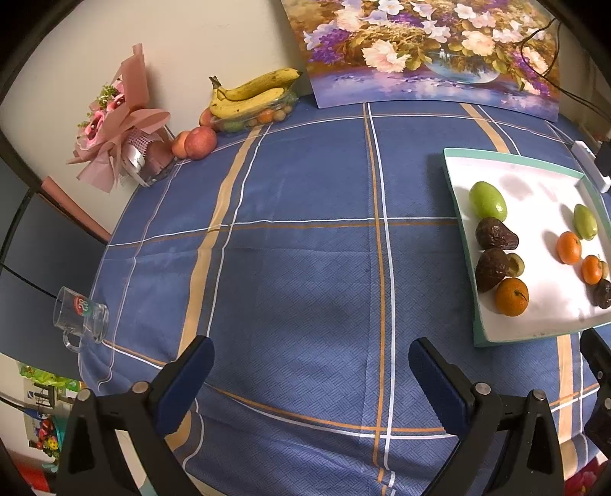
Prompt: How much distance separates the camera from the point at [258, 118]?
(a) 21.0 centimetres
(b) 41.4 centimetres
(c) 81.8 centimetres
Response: b

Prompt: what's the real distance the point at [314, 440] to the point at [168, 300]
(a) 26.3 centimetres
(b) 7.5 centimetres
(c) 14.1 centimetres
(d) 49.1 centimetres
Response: a

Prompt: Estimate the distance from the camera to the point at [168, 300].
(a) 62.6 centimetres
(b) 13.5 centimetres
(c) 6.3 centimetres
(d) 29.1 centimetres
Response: d

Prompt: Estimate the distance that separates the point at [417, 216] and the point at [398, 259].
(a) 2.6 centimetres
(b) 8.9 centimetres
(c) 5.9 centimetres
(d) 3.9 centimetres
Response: c

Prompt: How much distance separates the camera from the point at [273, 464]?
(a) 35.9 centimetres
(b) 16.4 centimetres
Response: b

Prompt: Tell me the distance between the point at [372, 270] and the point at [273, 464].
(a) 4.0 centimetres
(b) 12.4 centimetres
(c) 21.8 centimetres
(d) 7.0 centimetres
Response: c

